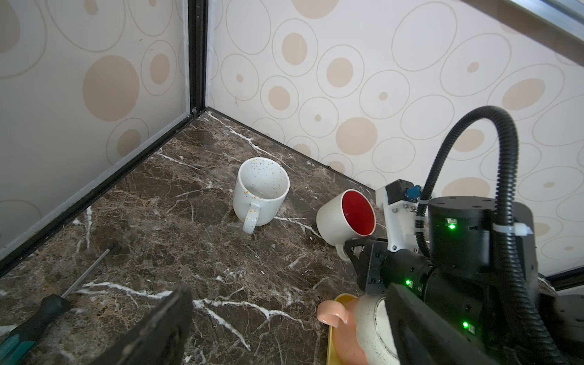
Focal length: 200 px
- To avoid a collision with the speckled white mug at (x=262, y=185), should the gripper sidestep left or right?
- Right
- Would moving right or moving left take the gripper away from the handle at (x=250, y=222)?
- Right
